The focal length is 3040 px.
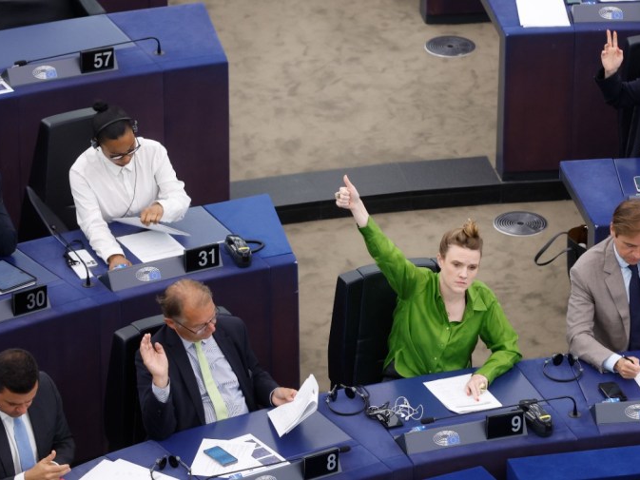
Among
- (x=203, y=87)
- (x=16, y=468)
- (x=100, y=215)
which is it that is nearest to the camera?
(x=16, y=468)

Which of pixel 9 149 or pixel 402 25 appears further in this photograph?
pixel 402 25

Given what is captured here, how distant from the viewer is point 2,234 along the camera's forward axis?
11.3 m

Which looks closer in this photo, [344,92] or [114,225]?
[114,225]

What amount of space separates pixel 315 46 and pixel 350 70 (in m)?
0.64

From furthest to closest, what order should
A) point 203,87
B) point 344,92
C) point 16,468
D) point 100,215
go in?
1. point 344,92
2. point 203,87
3. point 100,215
4. point 16,468

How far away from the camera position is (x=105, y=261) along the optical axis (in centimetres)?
1152

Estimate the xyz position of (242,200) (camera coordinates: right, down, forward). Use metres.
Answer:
(-0.32, -0.16, 12.41)

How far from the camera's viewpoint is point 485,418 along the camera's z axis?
9.96 metres

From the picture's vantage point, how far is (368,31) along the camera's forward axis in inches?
741

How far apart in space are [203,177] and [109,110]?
109 inches

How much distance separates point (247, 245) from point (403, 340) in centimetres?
103

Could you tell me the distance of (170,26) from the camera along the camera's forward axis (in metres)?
14.5

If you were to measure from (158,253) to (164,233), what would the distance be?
0.31m

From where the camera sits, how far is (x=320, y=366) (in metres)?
13.3

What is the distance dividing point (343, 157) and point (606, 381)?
5.96 meters

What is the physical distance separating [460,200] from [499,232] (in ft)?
1.56

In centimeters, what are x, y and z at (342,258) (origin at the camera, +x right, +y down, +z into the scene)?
(11, 9, 1479)

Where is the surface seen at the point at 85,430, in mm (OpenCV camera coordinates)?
(-882, 714, 11422)

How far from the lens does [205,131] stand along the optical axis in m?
14.1

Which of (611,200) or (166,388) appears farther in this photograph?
(611,200)

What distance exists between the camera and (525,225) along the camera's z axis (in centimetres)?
1532

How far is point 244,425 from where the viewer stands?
32.8 feet
